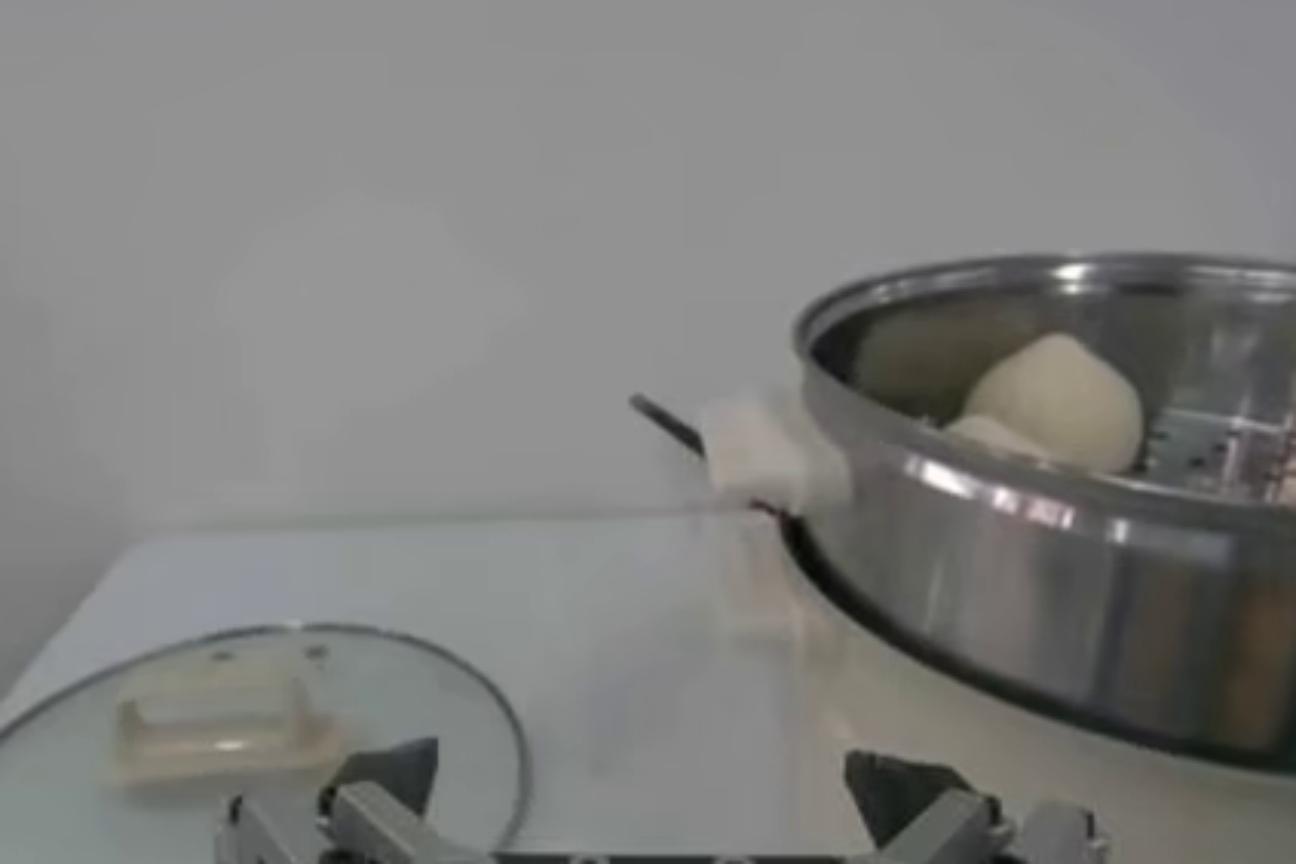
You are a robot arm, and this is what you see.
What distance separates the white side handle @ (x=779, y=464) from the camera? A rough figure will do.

Estimated at 32 cm.

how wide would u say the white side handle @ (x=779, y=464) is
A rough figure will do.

Just about 4 cm.

